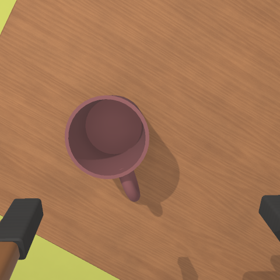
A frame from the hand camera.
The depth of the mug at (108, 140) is 29.7 centimetres.
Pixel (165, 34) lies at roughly 28.4 centimetres from the camera.
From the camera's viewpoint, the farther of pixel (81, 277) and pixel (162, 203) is pixel (81, 277).
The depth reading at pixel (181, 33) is 28.5 centimetres.
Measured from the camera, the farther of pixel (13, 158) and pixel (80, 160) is pixel (13, 158).
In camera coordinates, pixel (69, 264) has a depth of 108.3 centimetres.
